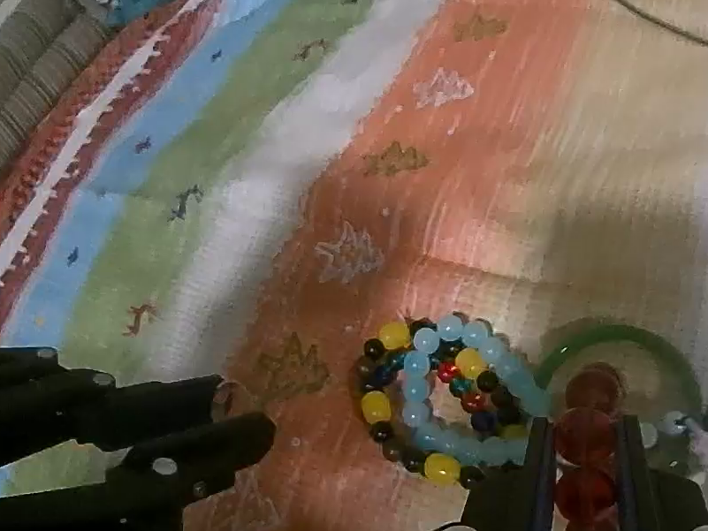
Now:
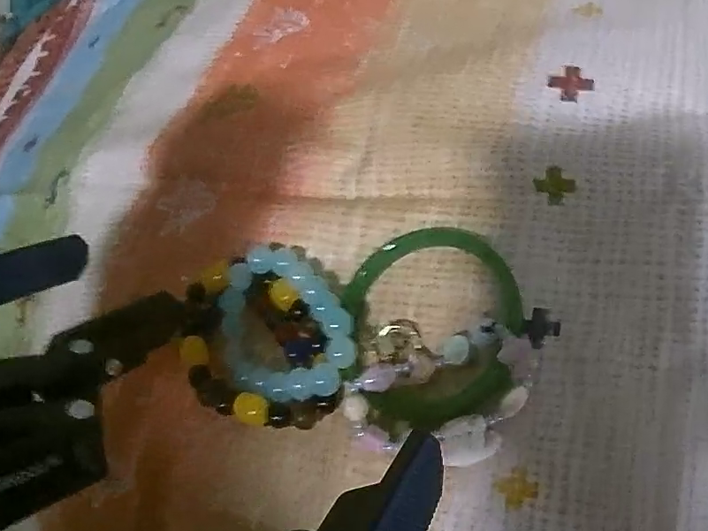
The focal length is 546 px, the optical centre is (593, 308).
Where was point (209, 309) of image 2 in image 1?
[391, 368]
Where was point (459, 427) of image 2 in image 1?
hidden
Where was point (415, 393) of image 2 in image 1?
hidden
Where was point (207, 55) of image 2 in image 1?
[362, 102]
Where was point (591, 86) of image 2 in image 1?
out of view
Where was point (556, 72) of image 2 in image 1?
out of view
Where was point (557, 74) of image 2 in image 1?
out of view
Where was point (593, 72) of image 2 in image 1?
out of view
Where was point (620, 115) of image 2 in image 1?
out of view
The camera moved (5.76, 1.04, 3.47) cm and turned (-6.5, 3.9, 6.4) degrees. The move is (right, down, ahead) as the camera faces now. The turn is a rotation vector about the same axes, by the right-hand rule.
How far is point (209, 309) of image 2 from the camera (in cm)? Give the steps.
In image 1: (391, 368)
Lens distortion: too large to triangulate
Depth by eye ≈ 18.8 cm
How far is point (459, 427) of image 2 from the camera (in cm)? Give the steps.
In image 1: hidden, so can't triangulate
Depth by eye ≈ 17.8 cm
